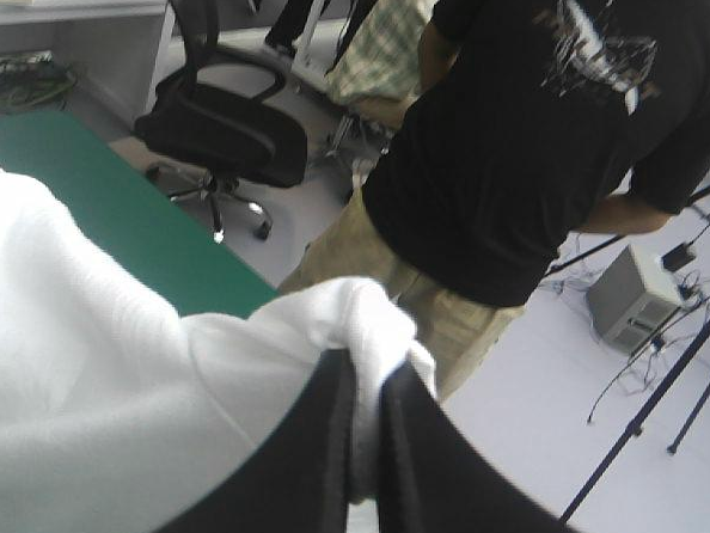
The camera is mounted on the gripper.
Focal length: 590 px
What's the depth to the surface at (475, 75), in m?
About 0.8 m

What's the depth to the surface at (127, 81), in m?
About 2.0 m

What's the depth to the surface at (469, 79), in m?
About 0.8 m

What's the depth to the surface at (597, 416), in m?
About 2.0 m

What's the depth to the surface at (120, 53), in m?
About 1.9 m

